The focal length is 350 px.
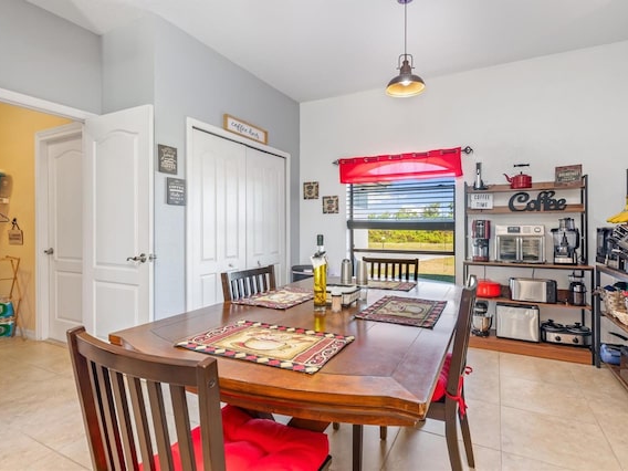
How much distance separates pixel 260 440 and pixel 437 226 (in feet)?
10.7

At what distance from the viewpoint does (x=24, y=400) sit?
2450 millimetres

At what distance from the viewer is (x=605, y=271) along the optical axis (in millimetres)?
2593

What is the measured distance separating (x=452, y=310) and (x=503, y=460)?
0.80m

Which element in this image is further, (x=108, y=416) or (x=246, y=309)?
(x=246, y=309)

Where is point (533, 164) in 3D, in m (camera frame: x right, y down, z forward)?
(2.19, -0.71, 3.37)

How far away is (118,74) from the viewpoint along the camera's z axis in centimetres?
301

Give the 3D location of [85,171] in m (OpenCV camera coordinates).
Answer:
(-1.98, -0.55, 3.10)

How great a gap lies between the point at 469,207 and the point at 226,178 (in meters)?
2.49

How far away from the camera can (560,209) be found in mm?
3095

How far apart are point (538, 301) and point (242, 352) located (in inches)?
118

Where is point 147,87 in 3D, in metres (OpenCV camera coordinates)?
(-1.32, -1.18, 2.82)

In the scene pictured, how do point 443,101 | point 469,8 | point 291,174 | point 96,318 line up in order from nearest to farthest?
point 469,8 < point 96,318 < point 443,101 < point 291,174

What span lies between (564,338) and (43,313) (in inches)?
203

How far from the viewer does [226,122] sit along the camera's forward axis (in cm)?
344

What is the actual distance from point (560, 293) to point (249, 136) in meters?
3.49

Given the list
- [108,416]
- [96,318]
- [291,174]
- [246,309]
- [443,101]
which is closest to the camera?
[108,416]

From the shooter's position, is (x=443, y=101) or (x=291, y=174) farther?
(x=291, y=174)

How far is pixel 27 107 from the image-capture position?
104 inches

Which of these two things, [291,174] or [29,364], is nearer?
[29,364]

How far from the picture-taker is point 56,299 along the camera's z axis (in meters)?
3.74

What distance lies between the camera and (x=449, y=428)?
1326 millimetres

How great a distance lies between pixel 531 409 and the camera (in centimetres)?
218
